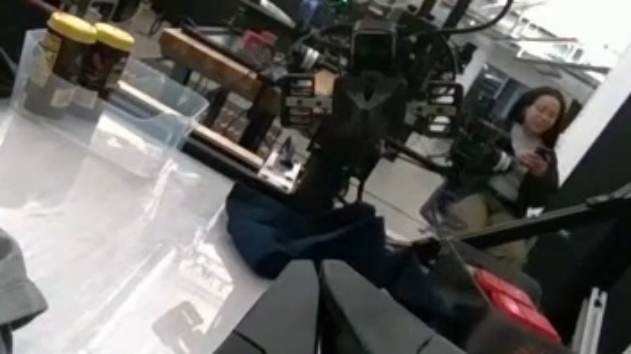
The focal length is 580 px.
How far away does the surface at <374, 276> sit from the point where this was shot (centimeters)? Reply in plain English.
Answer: Measured from the camera, the surface at <374, 276> is 62 centimeters away.
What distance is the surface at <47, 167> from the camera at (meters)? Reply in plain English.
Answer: The surface at <47, 167> has a depth from the camera of 0.52 meters.
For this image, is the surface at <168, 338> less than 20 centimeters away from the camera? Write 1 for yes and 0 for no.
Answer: 0
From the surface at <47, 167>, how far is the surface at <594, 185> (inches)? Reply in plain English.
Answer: From the surface at <47, 167> to the surface at <594, 185> it is 150 inches.
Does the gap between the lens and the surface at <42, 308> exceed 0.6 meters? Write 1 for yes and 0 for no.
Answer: 0
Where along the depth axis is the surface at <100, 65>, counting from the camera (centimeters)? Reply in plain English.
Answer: Along the camera's viewing axis, the surface at <100, 65> is 63 centimeters out.
